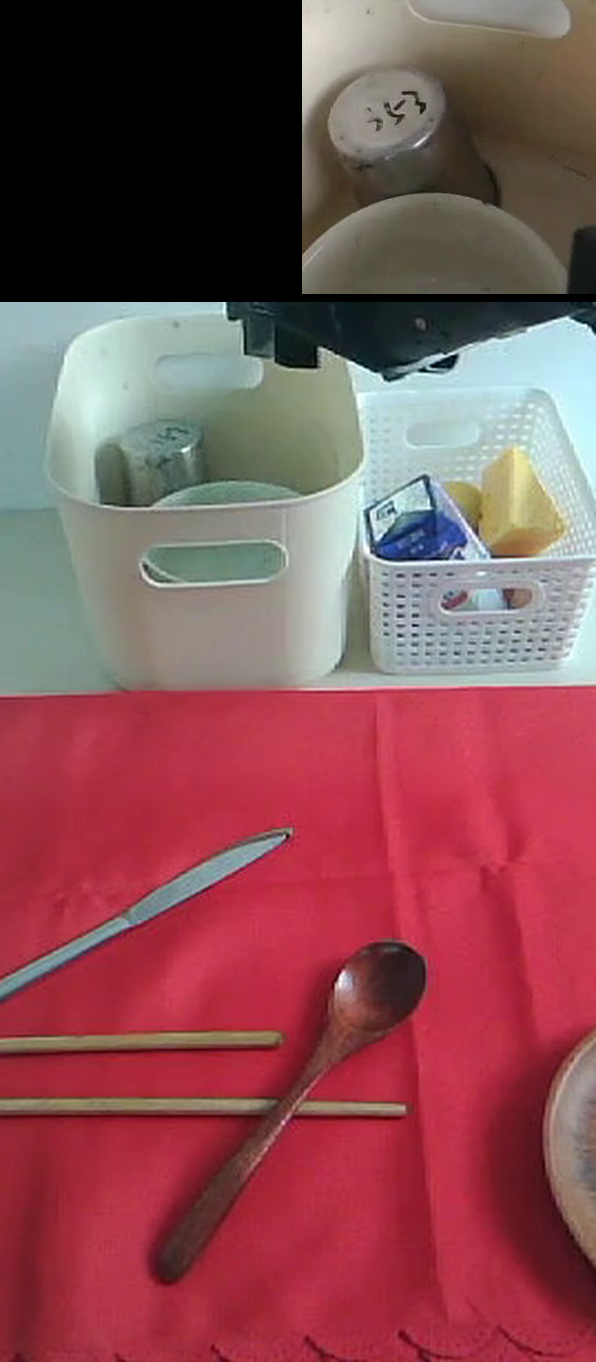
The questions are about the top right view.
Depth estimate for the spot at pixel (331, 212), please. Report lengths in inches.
13.6 in
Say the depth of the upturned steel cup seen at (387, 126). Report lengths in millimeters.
284 mm
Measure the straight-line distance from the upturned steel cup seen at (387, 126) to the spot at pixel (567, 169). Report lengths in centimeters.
10.9 cm
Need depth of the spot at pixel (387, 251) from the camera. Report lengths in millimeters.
300 mm
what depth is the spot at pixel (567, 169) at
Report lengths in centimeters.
34.3 cm
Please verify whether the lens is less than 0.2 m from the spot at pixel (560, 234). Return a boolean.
False
